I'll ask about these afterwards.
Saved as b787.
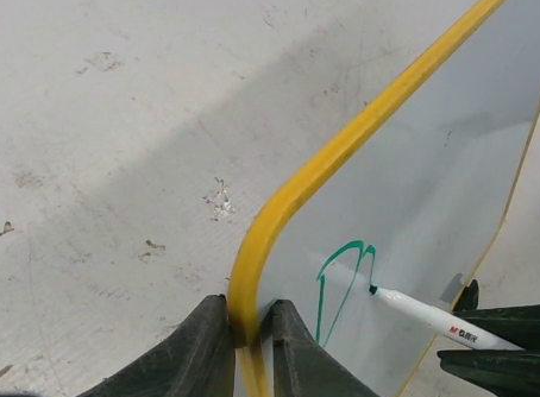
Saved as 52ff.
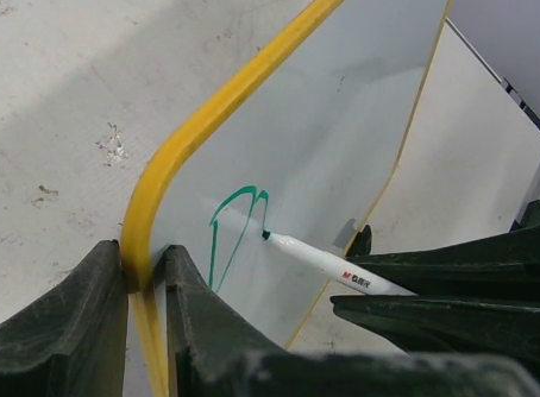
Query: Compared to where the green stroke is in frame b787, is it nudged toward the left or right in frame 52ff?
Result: left
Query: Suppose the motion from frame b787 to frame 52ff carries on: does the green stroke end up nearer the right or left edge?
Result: left
